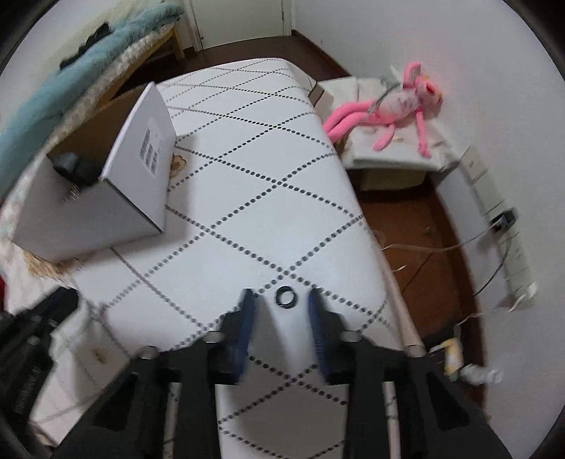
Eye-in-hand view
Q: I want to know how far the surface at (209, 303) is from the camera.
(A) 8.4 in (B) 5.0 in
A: B
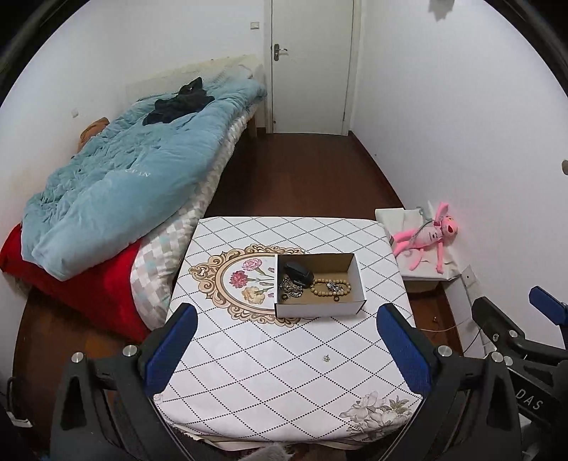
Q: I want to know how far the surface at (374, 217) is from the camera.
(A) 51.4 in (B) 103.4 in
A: A
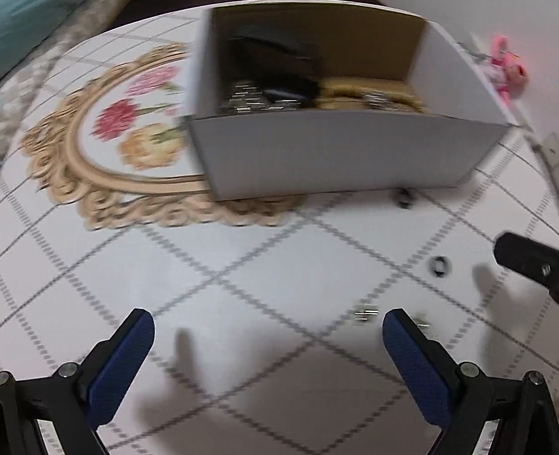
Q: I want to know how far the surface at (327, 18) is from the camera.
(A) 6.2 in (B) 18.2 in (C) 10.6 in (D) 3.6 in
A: A
